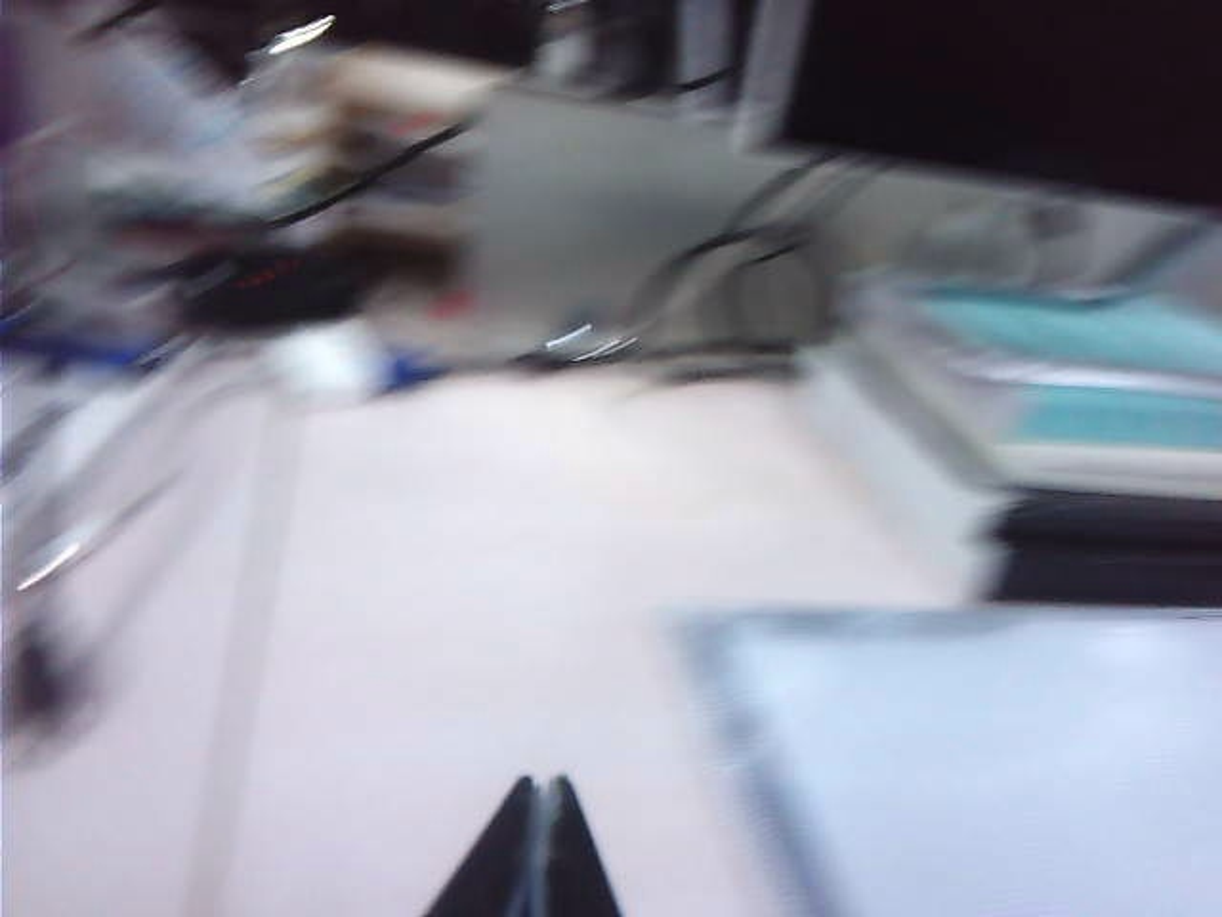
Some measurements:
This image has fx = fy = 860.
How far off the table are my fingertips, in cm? about 15.2 cm
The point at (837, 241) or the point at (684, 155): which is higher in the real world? the point at (684, 155)
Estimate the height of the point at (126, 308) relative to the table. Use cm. about 1.8 cm
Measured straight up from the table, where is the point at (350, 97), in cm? about 12.3 cm
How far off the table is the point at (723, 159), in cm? about 13.6 cm
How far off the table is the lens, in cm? about 23.2 cm
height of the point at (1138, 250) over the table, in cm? about 13.8 cm
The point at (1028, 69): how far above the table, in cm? about 22.4 cm
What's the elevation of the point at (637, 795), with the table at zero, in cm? about 0.0 cm
